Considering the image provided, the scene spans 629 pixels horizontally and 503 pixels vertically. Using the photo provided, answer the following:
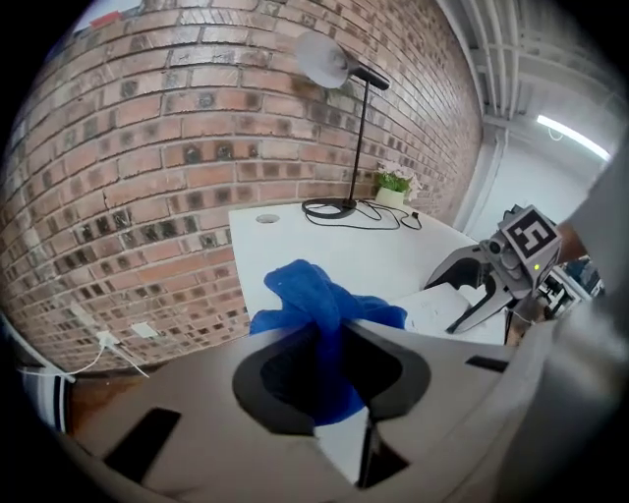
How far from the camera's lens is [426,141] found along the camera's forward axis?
71.3 cm

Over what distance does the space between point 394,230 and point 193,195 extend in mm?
553

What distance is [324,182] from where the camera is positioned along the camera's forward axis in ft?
1.64

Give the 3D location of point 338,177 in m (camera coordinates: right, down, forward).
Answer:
(0.042, -0.252, 0.521)

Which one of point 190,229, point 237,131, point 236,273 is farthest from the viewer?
point 236,273

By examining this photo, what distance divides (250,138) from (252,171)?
3.44 inches

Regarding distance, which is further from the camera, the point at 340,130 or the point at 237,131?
the point at 340,130

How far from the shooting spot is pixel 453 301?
16.6 cm

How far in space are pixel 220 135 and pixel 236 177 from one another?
114 mm

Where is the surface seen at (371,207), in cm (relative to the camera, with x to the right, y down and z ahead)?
(17.1, -14.6, 55.8)

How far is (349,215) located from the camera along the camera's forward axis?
17.57 inches

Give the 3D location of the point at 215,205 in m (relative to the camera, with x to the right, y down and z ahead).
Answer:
(-0.298, -0.106, 0.335)

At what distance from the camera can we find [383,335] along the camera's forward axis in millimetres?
70

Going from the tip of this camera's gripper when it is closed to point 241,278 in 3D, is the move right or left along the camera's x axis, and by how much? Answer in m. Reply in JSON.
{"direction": "left", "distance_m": 0.127}

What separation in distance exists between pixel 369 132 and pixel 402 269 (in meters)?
0.53

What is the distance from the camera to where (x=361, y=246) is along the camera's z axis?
30.9cm

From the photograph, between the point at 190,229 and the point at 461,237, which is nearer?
the point at 190,229

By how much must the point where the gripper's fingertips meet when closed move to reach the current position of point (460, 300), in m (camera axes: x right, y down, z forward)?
(0.189, 0.028, 0.057)

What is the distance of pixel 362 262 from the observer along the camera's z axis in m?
0.26

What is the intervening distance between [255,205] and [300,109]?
12.02 inches

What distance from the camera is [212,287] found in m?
0.44

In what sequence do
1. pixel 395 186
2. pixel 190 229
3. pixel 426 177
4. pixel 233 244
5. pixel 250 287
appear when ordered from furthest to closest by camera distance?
1. pixel 426 177
2. pixel 395 186
3. pixel 190 229
4. pixel 233 244
5. pixel 250 287

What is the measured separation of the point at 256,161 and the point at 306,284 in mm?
382

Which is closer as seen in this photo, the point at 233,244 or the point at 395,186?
the point at 233,244

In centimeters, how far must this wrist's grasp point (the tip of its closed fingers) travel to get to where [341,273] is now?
12.1

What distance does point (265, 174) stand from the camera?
14.77 inches

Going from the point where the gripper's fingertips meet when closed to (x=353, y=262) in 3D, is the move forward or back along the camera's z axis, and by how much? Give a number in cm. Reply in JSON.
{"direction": "forward", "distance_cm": 14.7}
